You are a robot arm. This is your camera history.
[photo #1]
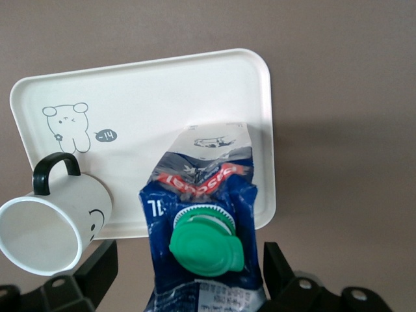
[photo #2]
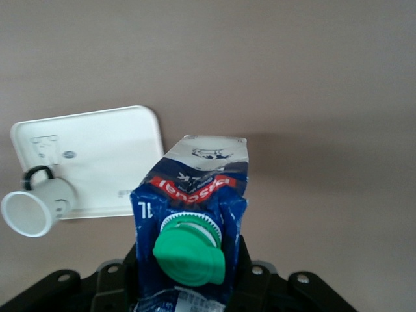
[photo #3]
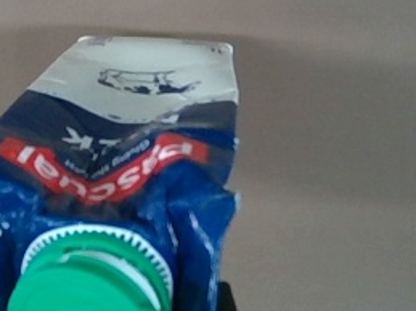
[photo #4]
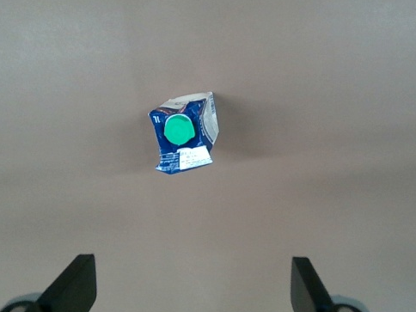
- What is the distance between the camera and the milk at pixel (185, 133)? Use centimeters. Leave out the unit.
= 37.5
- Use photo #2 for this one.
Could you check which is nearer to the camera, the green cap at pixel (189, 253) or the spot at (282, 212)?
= green cap at pixel (189, 253)
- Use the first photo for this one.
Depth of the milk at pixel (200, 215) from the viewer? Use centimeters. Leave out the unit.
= 11.7
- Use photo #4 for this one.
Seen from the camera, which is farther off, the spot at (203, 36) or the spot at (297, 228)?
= spot at (297, 228)
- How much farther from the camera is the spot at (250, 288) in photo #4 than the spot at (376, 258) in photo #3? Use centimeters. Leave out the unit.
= 22.2
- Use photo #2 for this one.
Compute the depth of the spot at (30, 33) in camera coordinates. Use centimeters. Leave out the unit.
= 44.7
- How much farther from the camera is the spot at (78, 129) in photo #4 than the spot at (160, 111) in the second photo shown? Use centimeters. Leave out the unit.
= 11.8
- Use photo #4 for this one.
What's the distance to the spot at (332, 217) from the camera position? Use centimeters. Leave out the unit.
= 59.7
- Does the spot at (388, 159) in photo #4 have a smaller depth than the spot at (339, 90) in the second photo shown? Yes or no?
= No.
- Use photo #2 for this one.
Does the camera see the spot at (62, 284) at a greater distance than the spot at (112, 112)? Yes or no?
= No.
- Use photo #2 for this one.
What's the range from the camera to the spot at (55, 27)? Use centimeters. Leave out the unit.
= 43.9
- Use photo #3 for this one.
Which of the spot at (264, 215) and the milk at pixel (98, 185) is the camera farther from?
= spot at (264, 215)
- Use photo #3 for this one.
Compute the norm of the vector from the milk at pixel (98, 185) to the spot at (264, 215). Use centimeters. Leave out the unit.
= 27.8
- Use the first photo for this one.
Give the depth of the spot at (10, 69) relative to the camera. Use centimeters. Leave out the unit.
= 29.7
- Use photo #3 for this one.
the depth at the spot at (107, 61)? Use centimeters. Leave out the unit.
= 24.9
